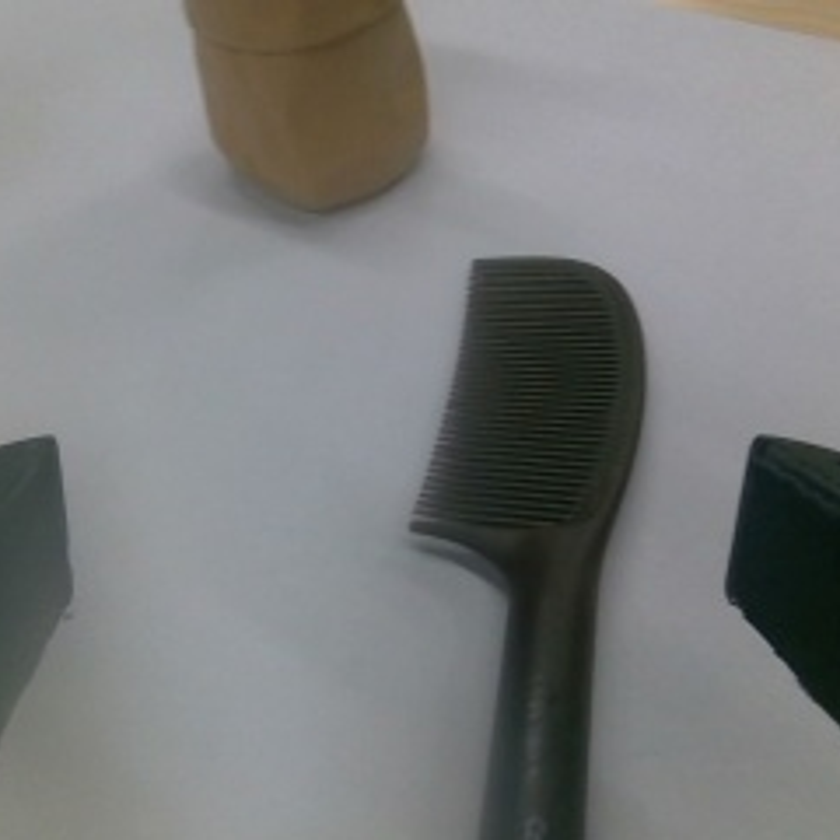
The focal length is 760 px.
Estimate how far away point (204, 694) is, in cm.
17.5
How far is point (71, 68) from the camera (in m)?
0.38
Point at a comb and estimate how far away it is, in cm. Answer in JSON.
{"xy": [544, 404], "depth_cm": 20.5}
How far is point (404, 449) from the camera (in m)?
0.21
